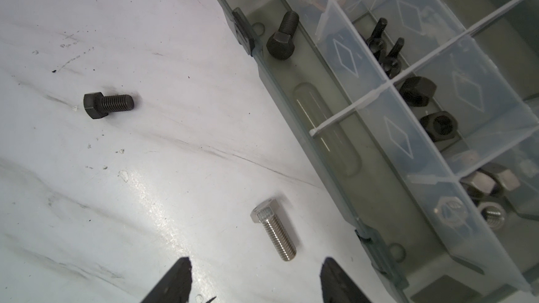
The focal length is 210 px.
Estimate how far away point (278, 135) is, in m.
0.21
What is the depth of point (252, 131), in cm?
21.2
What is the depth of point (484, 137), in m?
0.16
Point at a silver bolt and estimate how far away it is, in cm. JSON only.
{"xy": [274, 233], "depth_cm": 18.1}
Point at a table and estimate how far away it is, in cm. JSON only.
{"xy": [92, 200], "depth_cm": 21.8}
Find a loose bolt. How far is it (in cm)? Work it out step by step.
Position in the image: (107, 103)
Opposite edges: (84, 107), (133, 101)
Apparent span = sqrt((133 - 84)^2 + (107 - 101)^2) = 49 px
Physical span ≈ 4.7 cm
Distance from the camera = focal length * physical span / apparent span = 210 * 4.7 / 49 = 20.1 cm
